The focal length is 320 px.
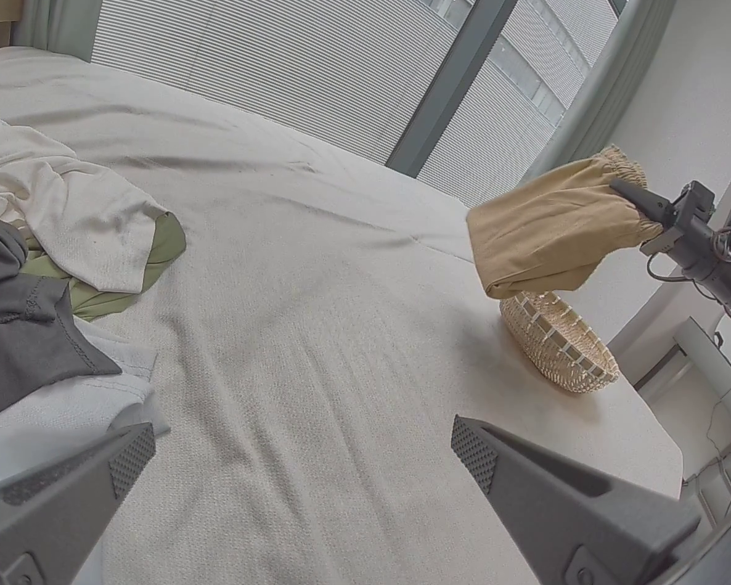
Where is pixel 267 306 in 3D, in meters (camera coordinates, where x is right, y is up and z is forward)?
(-0.095, -0.014, 0.301)

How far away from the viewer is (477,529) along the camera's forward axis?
24.1 centimetres

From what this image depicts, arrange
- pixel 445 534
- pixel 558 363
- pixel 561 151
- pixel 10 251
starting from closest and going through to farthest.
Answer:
pixel 10 251, pixel 445 534, pixel 558 363, pixel 561 151

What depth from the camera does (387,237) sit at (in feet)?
1.968

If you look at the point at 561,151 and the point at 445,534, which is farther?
the point at 561,151

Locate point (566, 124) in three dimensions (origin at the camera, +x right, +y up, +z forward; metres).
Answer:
(1.116, 0.853, 1.476)

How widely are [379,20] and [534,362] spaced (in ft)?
4.174

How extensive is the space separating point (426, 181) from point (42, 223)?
59.81 inches

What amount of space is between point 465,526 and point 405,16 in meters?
1.512

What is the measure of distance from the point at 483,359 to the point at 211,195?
446 mm

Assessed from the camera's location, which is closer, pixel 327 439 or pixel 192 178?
pixel 327 439

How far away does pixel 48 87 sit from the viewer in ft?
1.128

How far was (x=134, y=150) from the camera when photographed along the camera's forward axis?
354 millimetres

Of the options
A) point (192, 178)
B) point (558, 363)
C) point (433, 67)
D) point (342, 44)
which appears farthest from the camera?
point (433, 67)

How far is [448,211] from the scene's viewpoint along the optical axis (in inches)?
46.59

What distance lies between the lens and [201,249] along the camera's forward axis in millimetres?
305

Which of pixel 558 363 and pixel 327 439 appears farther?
pixel 558 363

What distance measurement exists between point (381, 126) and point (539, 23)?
3.120 ft

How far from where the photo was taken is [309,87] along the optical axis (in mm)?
1075

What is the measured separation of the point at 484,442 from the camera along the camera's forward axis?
0.273 feet

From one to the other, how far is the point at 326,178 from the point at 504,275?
1.524ft

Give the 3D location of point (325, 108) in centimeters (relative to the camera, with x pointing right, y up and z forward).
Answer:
(-13.7, 74.3, 116.1)

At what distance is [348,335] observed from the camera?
338 mm
